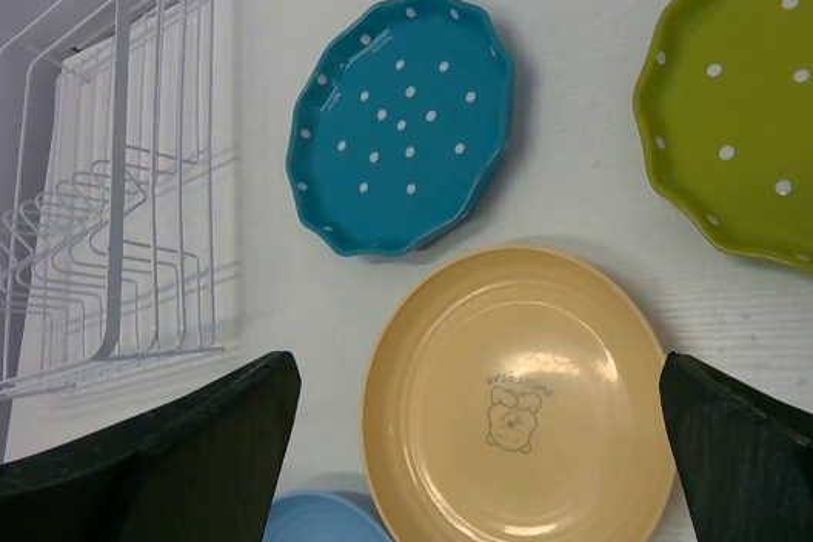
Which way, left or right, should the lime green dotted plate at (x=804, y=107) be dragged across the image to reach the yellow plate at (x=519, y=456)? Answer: Left
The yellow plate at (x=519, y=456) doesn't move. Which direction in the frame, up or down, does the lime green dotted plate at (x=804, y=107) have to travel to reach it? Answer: Down
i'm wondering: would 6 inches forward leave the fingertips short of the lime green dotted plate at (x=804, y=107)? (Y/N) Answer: Y
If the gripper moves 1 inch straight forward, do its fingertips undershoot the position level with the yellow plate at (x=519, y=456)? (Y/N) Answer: Y
